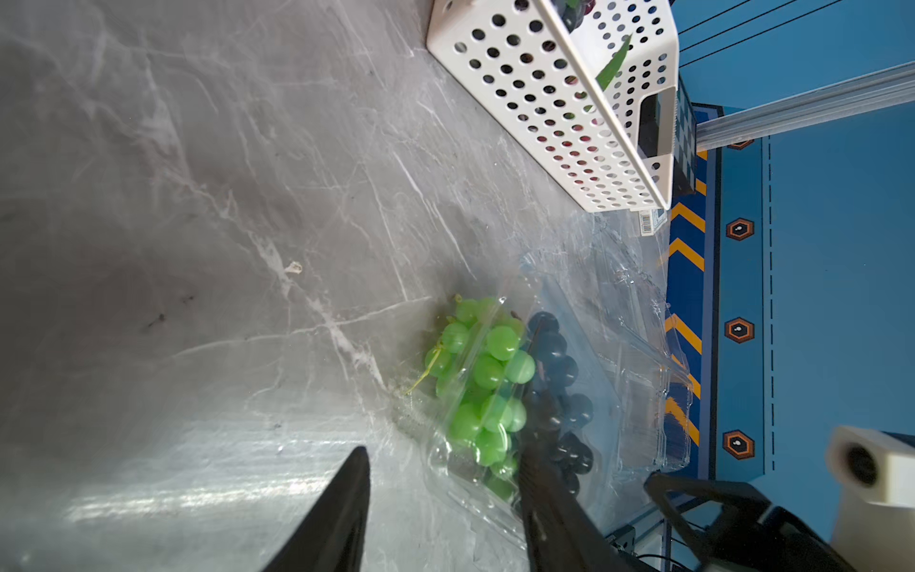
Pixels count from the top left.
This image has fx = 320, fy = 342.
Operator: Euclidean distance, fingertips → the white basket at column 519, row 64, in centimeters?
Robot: ~22.0 cm
